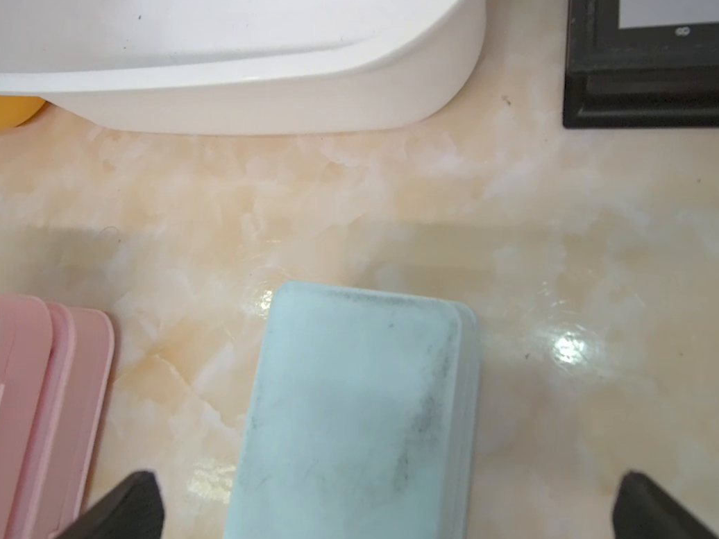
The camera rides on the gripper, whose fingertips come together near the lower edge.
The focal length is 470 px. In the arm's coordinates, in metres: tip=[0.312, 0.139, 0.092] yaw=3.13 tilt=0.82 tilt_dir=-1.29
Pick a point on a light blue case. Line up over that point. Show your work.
Light blue case: at (351, 417)
Where the gripper would land: (426, 485)
Offset right in the image ~ -0.022 m
Offset up in the image ~ 0.015 m
Image right, in the arm's axes = (cos(yaw), sin(yaw)) = (cos(3.13), sin(3.13)) = (-1.000, 0.012)
Image up, in the arm's axes = (-sin(yaw), cos(yaw)) = (-0.012, -1.000)
Move = offset right * image right + offset up * image up = -0.022 * (-1.000, 0.012) + 0.015 * (-0.012, -1.000) = (0.022, -0.015) m
Target = tip + move = (0.312, 0.139) + (0.022, -0.015) = (0.334, 0.124) m
Length of the move = sqrt(0.022**2 + (-0.015)**2) = 0.027 m
Already lined up (within 0.02 m)? 0.027 >= 0.02, so no
